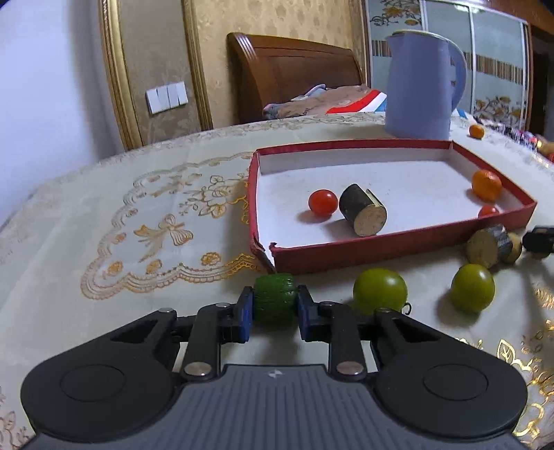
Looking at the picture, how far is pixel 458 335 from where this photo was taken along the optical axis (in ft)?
0.42

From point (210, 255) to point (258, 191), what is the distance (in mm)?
103

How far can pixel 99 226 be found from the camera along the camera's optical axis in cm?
27.9

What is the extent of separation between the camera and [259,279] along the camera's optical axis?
5.82 inches

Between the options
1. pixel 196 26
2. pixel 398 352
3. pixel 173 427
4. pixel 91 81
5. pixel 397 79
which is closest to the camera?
pixel 173 427

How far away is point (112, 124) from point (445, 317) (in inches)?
38.12

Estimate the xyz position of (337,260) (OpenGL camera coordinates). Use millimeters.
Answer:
(44, -21, -180)

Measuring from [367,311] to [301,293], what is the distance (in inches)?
1.73

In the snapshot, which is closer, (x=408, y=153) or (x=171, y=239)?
(x=171, y=239)

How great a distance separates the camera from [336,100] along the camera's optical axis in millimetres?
1255

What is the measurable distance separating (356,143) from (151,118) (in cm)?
77.4

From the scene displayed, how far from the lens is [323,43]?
162.4 cm

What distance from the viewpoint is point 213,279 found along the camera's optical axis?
7.68 inches

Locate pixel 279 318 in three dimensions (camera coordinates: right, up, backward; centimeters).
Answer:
(0.3, -4.9, -13.9)

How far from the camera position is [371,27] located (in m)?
2.57

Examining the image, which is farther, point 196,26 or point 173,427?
point 196,26

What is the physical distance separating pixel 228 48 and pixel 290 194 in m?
1.13

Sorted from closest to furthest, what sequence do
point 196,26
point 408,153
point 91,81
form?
point 408,153, point 91,81, point 196,26

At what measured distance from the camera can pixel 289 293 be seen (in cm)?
14.0

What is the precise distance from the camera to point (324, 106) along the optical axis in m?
1.10

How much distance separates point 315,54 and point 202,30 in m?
0.98

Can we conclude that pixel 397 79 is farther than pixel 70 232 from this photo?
Yes

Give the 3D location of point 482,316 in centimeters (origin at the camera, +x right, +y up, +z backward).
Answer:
(14.9, -6.2, -13.3)
